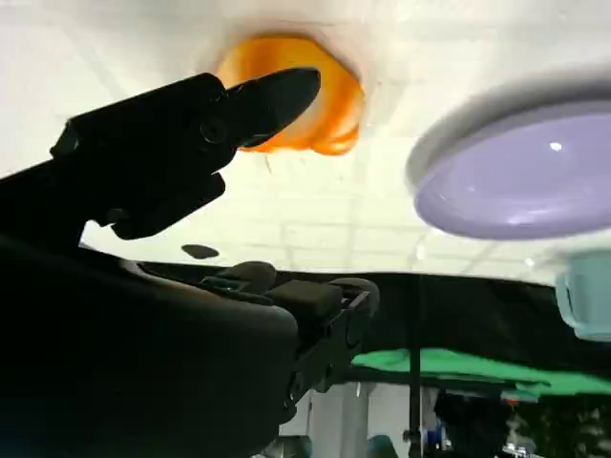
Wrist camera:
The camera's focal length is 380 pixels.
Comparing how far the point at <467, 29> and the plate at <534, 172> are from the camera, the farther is the plate at <534, 172>.
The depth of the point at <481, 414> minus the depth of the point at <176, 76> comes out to 109 in.
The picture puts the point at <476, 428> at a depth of 117 in.
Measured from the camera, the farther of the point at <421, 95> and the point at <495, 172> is the point at <495, 172>.
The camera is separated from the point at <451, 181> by 12 in.
